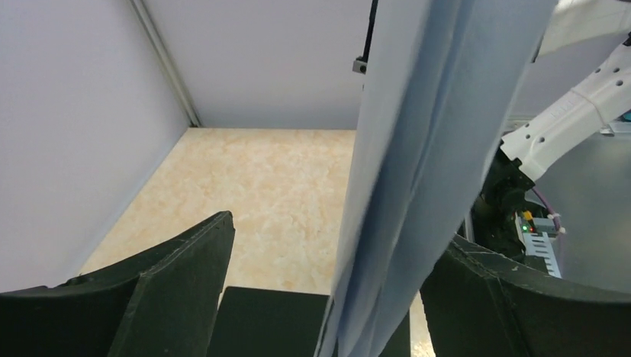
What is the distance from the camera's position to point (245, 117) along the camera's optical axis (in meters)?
0.958

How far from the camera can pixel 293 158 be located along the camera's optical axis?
31.11 inches

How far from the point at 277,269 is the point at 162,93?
0.590 meters

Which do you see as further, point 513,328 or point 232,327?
point 232,327

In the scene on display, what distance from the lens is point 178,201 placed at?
74.1cm

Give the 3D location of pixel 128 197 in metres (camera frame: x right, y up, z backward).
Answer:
(-0.438, -0.046, -0.770)

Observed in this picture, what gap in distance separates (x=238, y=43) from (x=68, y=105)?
0.383 m

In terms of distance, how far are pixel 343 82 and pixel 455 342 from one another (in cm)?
76.9

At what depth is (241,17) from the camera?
754 mm

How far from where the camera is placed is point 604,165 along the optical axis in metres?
0.630

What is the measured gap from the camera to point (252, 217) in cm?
67.7

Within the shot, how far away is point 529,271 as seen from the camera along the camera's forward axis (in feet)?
0.269

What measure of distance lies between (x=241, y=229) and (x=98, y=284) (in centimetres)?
60.4

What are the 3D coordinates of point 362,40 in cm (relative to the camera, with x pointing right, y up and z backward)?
(10.3, 30.8, -73.0)

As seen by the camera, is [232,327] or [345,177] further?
[345,177]

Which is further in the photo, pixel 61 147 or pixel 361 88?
pixel 361 88

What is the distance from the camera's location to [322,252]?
59.4 centimetres
